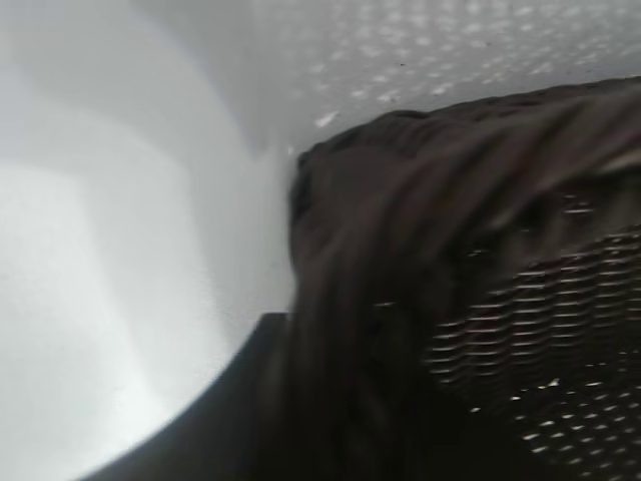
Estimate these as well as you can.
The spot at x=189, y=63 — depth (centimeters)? about 13.3 centimeters
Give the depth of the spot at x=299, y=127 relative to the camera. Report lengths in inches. about 5.9 inches
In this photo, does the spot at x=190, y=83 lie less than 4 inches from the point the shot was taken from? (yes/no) no
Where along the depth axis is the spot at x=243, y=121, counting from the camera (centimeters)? about 14.3 centimeters
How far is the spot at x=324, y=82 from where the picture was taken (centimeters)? about 14.6 centimeters
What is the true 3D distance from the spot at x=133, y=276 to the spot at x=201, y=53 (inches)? about 2.6 inches
